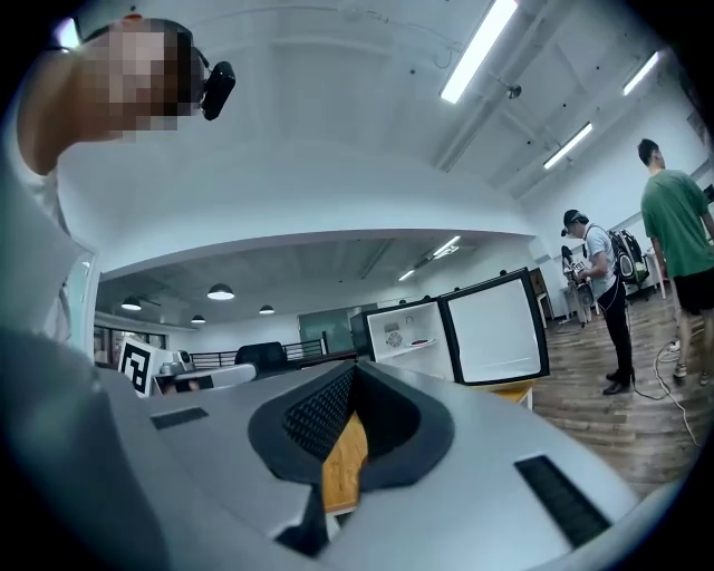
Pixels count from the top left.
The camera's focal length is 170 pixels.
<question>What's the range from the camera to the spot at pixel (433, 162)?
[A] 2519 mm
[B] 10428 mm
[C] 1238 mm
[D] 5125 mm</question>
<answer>[A]</answer>
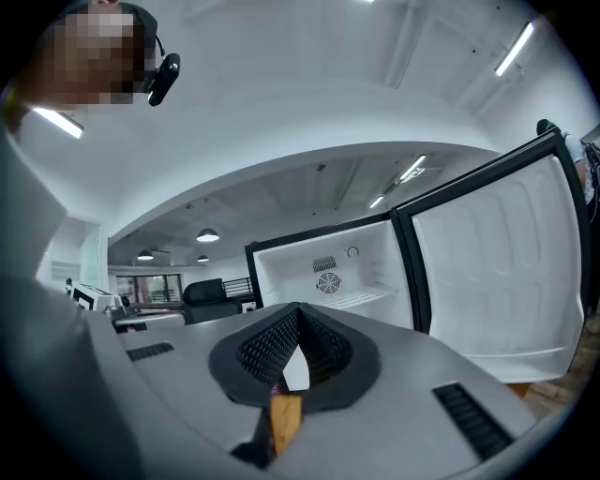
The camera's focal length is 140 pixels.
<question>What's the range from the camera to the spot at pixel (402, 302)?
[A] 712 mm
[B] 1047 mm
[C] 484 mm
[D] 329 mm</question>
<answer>[D]</answer>
